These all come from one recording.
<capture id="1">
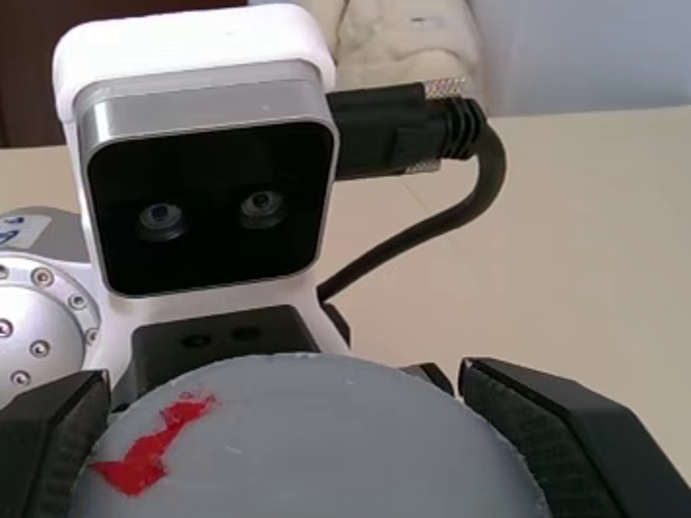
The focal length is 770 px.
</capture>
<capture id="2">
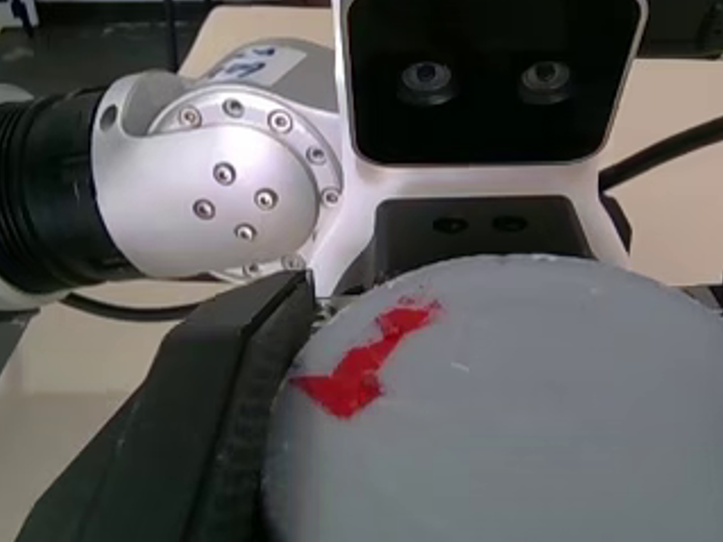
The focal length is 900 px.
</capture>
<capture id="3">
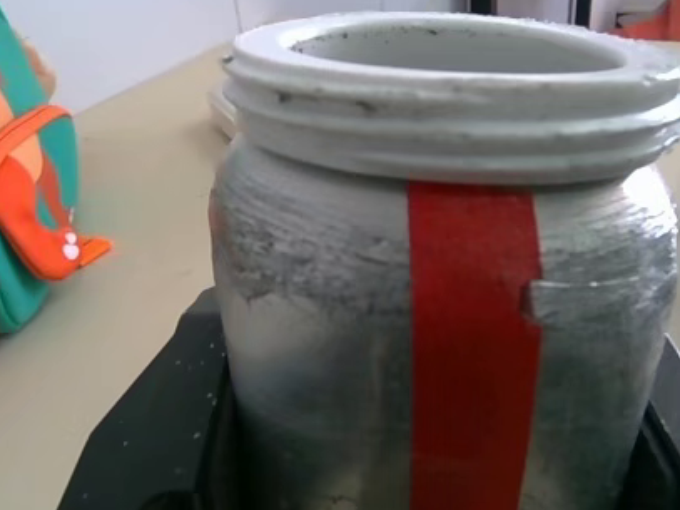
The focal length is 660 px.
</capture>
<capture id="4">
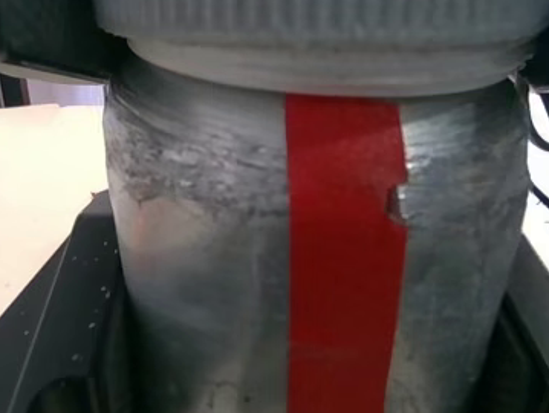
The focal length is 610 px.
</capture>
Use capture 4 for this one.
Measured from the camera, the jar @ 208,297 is 5.9 cm away.
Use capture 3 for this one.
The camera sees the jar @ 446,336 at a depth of 5.4 cm.
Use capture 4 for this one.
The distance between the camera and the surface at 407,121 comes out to 5.6 cm.
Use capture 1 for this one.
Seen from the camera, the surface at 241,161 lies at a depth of 12.8 cm.
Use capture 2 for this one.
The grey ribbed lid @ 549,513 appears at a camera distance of 6.9 cm.
